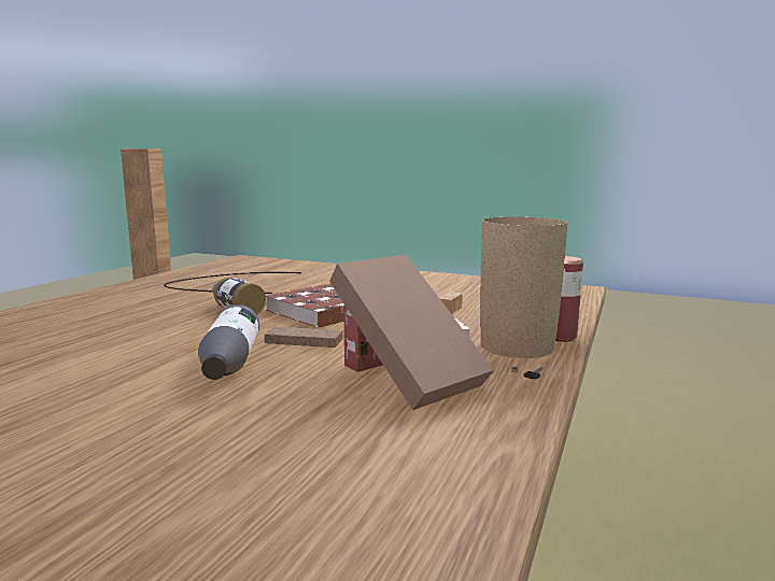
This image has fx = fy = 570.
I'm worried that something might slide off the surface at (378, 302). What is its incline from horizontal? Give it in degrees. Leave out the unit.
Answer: 36
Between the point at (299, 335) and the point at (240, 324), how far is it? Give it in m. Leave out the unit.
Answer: 0.121
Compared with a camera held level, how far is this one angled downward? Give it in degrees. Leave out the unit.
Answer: 13
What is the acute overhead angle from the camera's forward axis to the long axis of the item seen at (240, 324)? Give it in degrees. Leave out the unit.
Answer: 5
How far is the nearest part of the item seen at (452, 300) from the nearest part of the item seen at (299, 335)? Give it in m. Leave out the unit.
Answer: 0.238
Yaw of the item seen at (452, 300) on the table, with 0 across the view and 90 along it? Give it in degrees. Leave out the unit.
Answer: 64
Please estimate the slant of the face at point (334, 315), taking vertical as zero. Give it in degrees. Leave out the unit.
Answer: 0
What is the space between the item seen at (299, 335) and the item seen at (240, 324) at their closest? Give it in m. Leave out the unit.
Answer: 0.010
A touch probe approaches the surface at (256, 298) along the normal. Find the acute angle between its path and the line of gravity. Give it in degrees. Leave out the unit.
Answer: 90
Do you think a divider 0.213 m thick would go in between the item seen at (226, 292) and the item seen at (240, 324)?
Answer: No
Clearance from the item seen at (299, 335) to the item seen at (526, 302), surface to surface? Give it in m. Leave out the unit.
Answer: 0.223
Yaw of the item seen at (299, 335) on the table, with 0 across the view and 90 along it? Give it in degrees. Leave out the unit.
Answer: 10
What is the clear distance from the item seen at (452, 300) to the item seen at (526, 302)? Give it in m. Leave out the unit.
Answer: 0.142
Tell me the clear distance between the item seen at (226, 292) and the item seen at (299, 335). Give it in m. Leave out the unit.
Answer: 0.129
